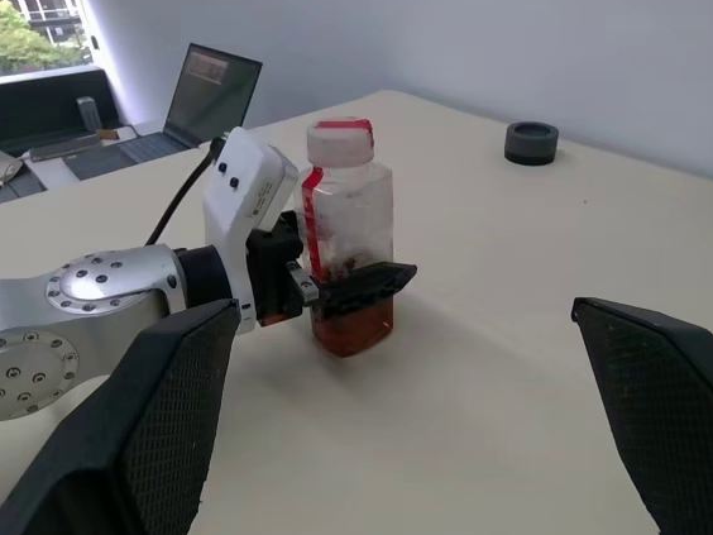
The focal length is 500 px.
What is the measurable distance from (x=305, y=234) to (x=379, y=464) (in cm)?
14.7

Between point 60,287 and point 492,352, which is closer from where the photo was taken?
point 60,287

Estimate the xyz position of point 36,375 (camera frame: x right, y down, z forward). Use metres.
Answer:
(-0.158, 0.053, 0.243)

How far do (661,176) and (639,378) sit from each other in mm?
623

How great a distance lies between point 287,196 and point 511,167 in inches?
17.66

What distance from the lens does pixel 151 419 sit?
63mm

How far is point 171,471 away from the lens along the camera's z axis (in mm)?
68

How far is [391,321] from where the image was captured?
1.259 ft

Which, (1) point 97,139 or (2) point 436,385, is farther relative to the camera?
(1) point 97,139

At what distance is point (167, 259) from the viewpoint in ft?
0.88

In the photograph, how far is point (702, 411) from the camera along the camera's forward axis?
0.07 metres

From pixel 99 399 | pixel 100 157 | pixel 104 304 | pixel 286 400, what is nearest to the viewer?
pixel 99 399

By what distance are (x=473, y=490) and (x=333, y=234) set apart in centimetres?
16.9

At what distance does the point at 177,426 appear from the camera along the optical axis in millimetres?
70

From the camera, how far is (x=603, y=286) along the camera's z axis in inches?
16.86

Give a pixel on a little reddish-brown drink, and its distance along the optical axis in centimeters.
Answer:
(353, 326), 34.8 centimeters

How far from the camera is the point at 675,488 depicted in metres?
0.07

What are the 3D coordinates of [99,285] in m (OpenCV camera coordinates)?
(-0.130, 0.009, 0.249)
